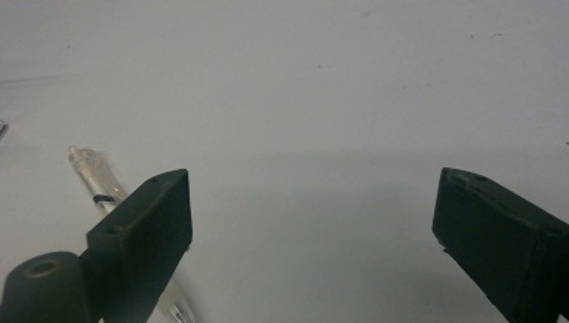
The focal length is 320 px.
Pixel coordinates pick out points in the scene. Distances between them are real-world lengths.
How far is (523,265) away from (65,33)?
37.8 centimetres

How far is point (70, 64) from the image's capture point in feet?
0.90

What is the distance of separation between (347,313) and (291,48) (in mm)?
166

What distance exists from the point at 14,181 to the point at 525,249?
0.906 ft

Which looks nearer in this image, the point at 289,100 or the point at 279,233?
the point at 279,233

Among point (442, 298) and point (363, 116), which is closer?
point (442, 298)

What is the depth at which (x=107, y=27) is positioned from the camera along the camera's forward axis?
0.29 meters

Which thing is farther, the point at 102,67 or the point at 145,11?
the point at 145,11

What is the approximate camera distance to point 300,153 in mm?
174

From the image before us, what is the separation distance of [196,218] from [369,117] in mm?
107

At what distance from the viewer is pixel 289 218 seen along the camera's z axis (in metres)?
0.16

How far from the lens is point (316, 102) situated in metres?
0.19

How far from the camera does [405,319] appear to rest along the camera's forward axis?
0.405ft

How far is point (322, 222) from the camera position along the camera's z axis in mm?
151

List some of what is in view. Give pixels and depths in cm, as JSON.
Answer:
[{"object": "pen", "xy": [95, 182], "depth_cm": 19.4}]

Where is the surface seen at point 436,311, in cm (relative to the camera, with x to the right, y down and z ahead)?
(5.8, 5.8, 12.2)

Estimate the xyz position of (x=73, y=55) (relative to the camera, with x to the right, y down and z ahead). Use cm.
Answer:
(-18.5, -9.3, 28.0)

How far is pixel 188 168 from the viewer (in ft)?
0.61
